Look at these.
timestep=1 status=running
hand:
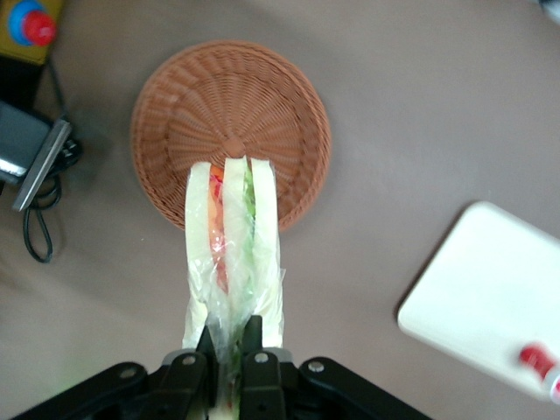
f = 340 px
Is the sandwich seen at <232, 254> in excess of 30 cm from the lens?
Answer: no
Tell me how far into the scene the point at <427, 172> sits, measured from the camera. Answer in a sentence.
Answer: In camera coordinates, the point at <427, 172> has a depth of 55.9 cm.
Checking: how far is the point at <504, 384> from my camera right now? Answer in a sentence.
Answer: The distance from the camera to the point at <504, 384> is 66.1 cm.
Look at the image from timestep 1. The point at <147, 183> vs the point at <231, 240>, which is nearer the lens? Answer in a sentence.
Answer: Of the point at <147, 183> and the point at <231, 240>, nearest the camera position is the point at <231, 240>.
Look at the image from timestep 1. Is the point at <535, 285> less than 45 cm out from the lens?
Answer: no
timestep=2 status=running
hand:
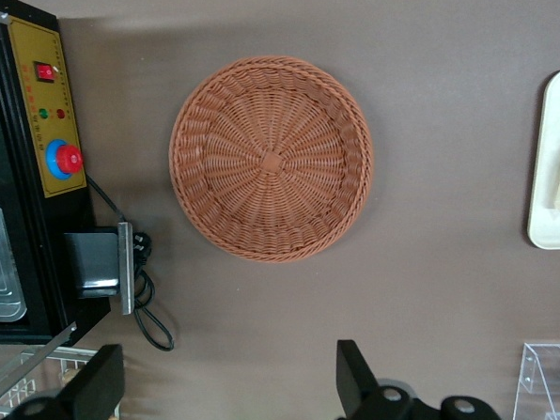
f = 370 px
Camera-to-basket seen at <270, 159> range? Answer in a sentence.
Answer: The distance from the camera to the basket seen at <270, 159> comes out to 55.7 cm.
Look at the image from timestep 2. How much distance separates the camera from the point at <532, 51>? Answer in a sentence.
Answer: Seen from the camera, the point at <532, 51> lies at a depth of 50.1 cm.
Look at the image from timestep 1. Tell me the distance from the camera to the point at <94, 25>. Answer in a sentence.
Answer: Relative to the camera, the point at <94, 25> sits at a depth of 50.6 cm.
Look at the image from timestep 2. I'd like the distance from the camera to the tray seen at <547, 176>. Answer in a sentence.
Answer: From the lens, the tray seen at <547, 176> is about 53.3 cm away.
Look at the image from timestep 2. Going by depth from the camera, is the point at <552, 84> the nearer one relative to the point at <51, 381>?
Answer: yes
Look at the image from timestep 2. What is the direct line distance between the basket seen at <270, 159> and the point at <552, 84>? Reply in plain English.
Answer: Straight-line distance, the basket seen at <270, 159> to the point at <552, 84>: 41.0 cm.
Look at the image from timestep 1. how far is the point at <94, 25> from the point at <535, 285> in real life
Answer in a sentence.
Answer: The vector from the point at <535, 285> to the point at <94, 25> has a length of 85.1 cm.
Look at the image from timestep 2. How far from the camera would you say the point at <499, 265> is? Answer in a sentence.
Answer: The estimated depth of the point at <499, 265> from the camera is 57.7 cm.
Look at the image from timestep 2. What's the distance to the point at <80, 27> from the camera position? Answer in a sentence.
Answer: The camera is separated from the point at <80, 27> by 55.5 cm.
